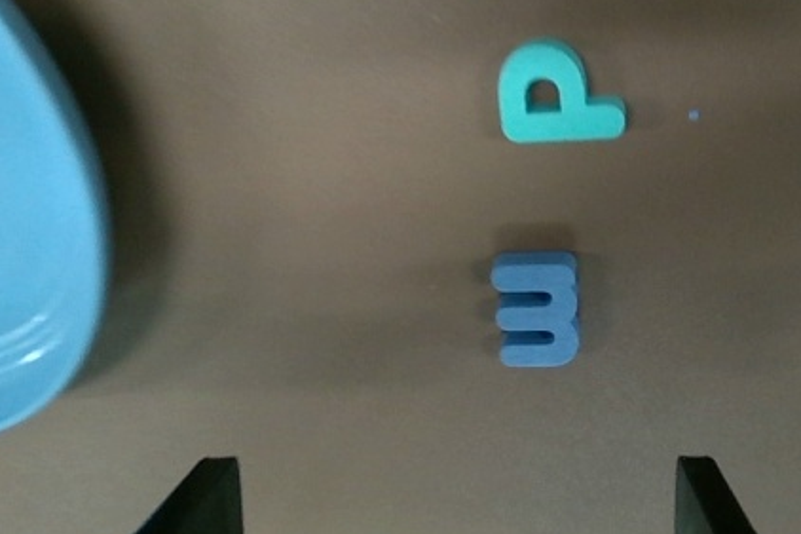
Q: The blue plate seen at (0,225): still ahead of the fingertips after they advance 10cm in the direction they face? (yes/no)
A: no
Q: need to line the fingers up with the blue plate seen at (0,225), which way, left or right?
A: left
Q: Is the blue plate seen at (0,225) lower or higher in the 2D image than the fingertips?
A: higher
